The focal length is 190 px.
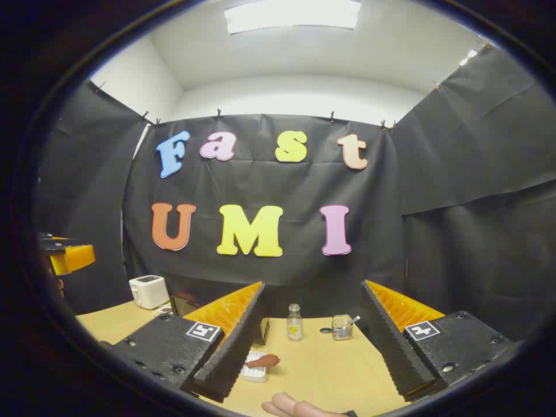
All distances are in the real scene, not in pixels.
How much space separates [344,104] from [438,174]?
1151mm

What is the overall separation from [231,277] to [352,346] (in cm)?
69.0

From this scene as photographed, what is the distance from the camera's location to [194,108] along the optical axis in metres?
1.535

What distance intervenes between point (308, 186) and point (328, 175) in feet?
0.445

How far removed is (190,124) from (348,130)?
1.101 meters

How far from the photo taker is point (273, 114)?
1.115 m

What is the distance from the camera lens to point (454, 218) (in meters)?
0.503

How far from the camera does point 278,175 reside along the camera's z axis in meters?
1.019

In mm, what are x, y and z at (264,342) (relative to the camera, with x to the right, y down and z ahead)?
(-79, 558, 519)

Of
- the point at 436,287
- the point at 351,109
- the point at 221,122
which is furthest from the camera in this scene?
the point at 351,109

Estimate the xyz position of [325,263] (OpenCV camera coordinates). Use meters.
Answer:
(0.243, 0.329, 0.906)

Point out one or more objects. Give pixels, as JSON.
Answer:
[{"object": "food", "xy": [263, 361]}]

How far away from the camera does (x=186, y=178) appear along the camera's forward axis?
40.07 inches

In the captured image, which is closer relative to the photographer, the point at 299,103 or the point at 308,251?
the point at 308,251

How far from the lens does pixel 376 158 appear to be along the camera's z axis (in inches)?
38.76

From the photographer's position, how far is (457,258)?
1.494 feet

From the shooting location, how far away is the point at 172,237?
0.935 meters

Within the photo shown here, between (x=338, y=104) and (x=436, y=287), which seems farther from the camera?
(x=338, y=104)
